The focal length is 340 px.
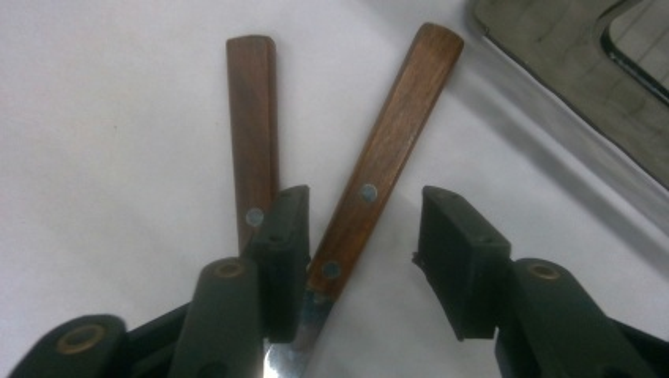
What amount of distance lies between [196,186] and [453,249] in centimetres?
9.2

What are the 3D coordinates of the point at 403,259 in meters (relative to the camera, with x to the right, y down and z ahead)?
(0.025, 0.025, 0.123)

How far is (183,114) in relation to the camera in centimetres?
12.5

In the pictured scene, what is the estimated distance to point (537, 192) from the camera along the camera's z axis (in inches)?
4.78

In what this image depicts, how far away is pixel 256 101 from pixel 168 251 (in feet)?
0.210

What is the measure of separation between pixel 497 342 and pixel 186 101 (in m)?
0.122

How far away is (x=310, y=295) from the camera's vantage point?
4.45 inches

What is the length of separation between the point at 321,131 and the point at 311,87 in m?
0.016

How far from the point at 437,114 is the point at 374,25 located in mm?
39

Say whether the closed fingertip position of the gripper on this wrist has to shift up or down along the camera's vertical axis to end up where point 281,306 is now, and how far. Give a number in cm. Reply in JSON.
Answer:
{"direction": "down", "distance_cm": 1.8}

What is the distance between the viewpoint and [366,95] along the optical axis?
123 millimetres

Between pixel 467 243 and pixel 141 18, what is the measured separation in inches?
5.33

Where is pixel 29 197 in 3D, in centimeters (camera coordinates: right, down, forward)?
(-11.4, 0.3, 12.7)

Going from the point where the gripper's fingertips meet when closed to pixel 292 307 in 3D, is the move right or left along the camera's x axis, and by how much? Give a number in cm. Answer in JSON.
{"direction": "left", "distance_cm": 1.8}

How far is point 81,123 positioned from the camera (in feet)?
0.415

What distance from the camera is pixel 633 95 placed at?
0.096m

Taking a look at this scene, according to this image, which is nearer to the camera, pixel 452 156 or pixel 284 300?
pixel 284 300

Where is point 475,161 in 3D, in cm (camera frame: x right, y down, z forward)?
(5.1, -1.0, 12.2)

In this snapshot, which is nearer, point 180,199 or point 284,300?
point 284,300

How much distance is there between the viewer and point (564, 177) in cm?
12.1

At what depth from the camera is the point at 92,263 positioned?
127mm

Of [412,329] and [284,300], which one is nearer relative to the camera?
[284,300]

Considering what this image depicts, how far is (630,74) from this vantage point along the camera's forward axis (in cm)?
9.0

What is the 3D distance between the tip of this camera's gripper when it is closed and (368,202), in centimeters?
0.3

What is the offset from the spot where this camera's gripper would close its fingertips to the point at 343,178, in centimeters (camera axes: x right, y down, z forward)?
(-0.6, -1.0, 1.1)
